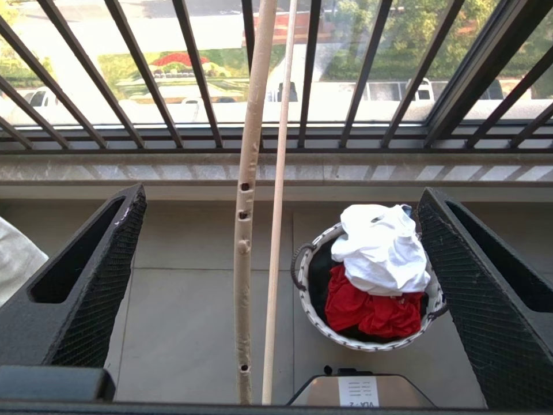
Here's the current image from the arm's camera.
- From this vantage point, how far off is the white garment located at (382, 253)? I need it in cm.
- 94.5 centimeters
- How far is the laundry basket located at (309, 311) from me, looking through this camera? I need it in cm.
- 101.1 centimeters
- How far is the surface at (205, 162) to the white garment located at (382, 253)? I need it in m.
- 0.611 meters
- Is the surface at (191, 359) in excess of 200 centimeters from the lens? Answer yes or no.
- No
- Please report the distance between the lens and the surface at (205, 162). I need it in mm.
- 1203 millimeters
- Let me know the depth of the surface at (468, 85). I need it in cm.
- 93.3 centimeters
